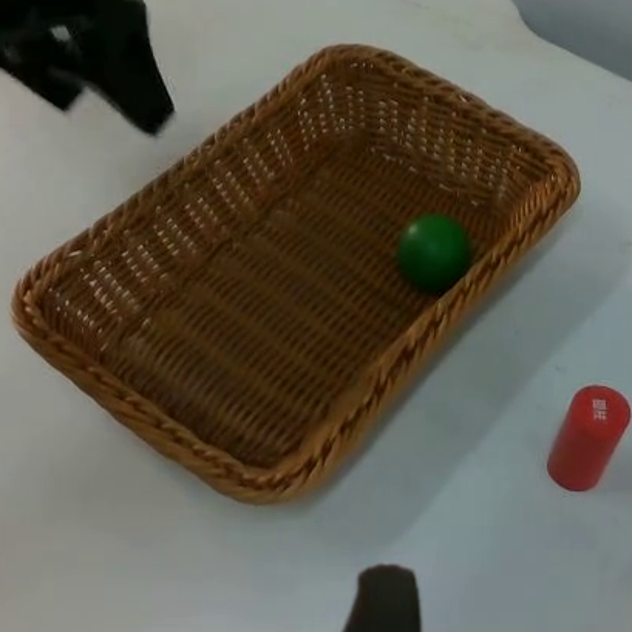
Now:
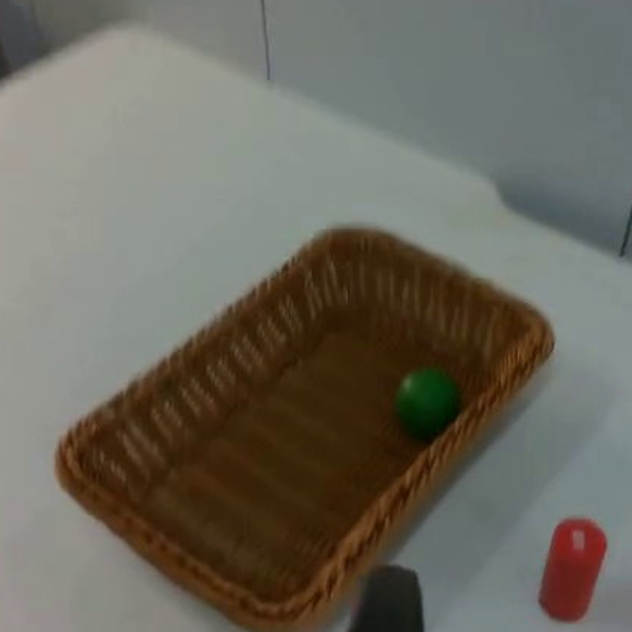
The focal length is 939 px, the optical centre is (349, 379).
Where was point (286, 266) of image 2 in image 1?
[276, 91]
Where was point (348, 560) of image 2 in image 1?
[344, 425]
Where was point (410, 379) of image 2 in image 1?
[416, 224]
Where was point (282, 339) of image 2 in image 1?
[270, 173]
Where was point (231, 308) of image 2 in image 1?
[213, 138]
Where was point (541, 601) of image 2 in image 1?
[550, 470]
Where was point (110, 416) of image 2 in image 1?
[75, 257]
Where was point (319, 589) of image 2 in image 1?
[311, 456]
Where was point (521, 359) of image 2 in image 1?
[542, 206]
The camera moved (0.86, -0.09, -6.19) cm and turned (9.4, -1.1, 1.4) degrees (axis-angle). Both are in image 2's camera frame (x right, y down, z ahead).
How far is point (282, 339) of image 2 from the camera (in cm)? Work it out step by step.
In image 1: (270, 173)
Lens distortion: small
With the camera's turn undone = (270, 173) rotated by (-9.4, 1.1, -1.4) degrees = (287, 332)
Parallax in y = 332 − 339 = -7 px, too small to triangulate
Depth by eye ≈ 67.5 cm
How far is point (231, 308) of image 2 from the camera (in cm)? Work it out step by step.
In image 1: (213, 138)
Lens distortion: small
With the camera's turn undone = (213, 138) rotated by (-9.4, 1.1, -1.4) degrees = (231, 300)
Parallax in y = 300 − 308 = -8 px, too small to triangulate
Depth by eye ≈ 64.1 cm
